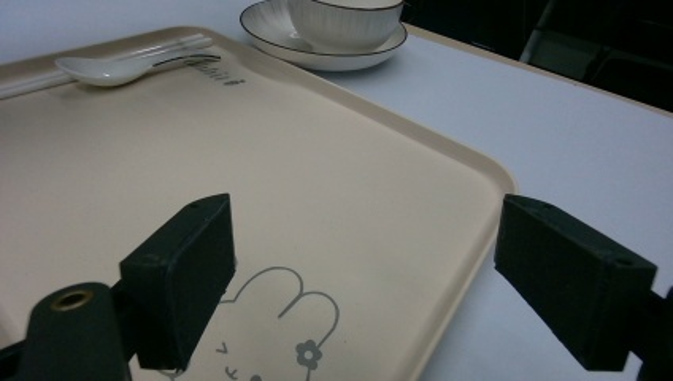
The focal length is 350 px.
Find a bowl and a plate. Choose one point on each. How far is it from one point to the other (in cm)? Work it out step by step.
Bowl: at (342, 26), depth ~ 31.9 cm
Plate: at (261, 19), depth ~ 40.2 cm
Difference across the image ~ 10.5 cm
Depth difference = 40.2 - 31.9 = 8.3 cm
Straight-line distance = sqrt(difference across the image**2 + depth difference**2) = sqrt(10.5**2 + 8.3**2) = 13.4 cm
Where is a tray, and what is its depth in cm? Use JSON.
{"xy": [365, 197], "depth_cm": 22.7}
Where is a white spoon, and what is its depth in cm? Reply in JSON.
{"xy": [94, 72], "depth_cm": 29.4}
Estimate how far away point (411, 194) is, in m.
0.23
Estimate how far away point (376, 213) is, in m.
0.22
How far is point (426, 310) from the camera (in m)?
0.17
